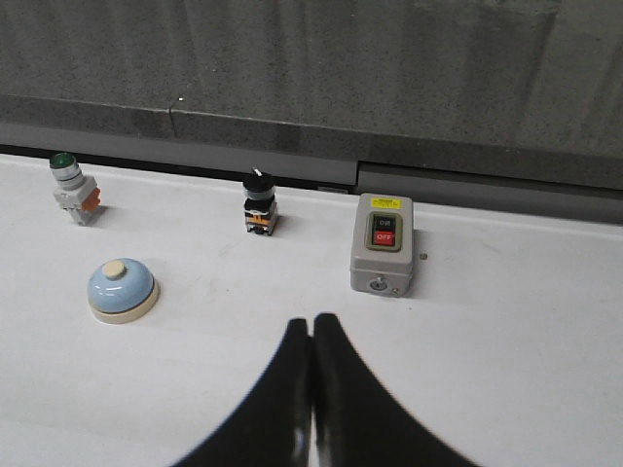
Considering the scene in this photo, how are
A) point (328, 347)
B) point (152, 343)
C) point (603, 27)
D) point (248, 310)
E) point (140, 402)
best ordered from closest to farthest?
point (328, 347)
point (140, 402)
point (152, 343)
point (248, 310)
point (603, 27)

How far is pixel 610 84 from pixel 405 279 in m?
0.41

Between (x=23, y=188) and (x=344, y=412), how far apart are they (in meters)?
0.64

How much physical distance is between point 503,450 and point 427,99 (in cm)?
38.7

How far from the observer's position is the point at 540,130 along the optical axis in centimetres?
52.8

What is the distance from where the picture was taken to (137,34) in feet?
2.36

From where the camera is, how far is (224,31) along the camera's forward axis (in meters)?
0.73

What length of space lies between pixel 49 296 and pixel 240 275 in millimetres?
186

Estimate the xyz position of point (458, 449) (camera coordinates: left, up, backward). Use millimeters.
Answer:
(-114, -173, -368)

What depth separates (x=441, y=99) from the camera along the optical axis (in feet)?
1.91

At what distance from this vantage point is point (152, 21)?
757mm

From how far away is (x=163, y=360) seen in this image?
0.42 metres

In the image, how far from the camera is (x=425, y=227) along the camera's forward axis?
21.71 inches

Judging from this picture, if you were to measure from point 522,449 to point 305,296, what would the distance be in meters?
0.22

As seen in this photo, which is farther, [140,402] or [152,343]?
[152,343]

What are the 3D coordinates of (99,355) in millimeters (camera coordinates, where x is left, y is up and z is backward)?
(184, -117, -425)

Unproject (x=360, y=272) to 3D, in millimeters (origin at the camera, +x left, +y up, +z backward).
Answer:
(-50, -49, -459)

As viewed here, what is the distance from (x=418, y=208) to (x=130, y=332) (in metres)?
0.34

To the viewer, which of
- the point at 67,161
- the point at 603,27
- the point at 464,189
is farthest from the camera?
the point at 603,27

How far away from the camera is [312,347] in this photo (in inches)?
3.73

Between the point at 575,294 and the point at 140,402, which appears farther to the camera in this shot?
the point at 575,294

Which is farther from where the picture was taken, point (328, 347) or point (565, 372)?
point (565, 372)

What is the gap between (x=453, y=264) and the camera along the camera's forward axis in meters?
0.51
